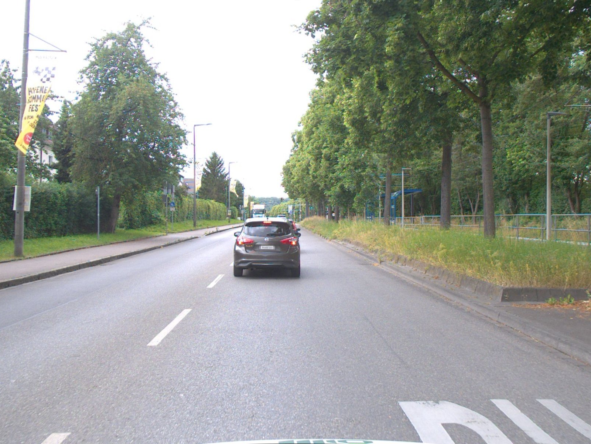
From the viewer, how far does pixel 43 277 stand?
16166 millimetres

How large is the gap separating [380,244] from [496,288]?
11.8m

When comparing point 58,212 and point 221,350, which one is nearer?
point 221,350

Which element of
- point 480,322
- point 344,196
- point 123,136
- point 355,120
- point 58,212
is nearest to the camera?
point 480,322

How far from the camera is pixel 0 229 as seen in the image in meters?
26.8

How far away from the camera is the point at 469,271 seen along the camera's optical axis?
12.4 metres

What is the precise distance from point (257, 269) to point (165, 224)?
41.0m

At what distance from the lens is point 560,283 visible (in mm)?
10816

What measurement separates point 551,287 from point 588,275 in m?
0.73

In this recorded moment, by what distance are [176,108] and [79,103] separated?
7168mm

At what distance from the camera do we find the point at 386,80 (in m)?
17.7

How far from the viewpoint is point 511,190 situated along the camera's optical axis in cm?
5023

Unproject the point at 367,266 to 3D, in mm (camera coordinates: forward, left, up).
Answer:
(19983, -2418, -1412)

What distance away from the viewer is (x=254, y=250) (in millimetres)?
15030

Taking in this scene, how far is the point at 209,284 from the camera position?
556 inches

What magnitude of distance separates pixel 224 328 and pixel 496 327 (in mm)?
3975

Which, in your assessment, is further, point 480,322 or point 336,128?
point 336,128

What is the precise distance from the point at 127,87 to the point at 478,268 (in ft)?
101

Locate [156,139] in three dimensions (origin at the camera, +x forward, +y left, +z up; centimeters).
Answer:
(3682, 863, 483)

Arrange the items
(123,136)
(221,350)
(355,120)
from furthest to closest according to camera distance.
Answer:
1. (123,136)
2. (355,120)
3. (221,350)

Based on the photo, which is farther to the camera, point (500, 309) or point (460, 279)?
point (460, 279)

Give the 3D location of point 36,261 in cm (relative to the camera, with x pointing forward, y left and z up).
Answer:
(2048, 891, -130)

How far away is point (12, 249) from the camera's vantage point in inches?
896
